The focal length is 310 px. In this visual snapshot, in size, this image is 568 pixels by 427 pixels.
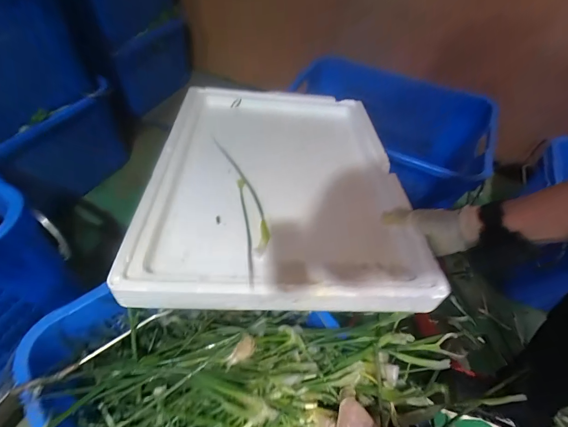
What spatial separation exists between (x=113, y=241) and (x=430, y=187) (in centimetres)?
94.4

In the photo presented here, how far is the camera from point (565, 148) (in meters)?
0.83

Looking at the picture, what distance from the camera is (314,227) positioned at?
0.53 meters

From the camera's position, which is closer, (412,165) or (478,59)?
(412,165)

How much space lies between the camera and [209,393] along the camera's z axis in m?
0.50

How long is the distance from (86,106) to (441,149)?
112.8 cm

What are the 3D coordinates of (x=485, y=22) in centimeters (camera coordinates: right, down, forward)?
(52.6, -49.8, 79.5)

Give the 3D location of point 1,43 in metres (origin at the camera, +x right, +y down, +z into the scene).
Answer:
(-0.732, -0.440, 0.791)

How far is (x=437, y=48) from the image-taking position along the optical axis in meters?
0.80

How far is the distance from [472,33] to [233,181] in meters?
0.76

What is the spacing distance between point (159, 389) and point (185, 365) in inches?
2.12

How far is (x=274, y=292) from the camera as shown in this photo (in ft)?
1.28

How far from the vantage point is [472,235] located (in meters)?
0.42

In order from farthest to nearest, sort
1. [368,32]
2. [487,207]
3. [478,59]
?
[478,59] → [368,32] → [487,207]

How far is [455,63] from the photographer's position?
849 mm

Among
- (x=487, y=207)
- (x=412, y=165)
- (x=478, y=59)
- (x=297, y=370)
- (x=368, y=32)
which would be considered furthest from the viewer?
(x=478, y=59)

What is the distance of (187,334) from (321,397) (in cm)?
33.6

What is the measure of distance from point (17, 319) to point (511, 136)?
1.37 m

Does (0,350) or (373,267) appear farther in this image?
(0,350)

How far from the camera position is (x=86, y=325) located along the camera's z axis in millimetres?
543

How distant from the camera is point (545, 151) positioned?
850 mm

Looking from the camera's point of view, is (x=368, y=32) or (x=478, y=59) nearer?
(x=368, y=32)

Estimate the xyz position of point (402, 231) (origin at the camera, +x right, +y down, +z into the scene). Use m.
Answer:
(0.195, 0.030, 0.504)
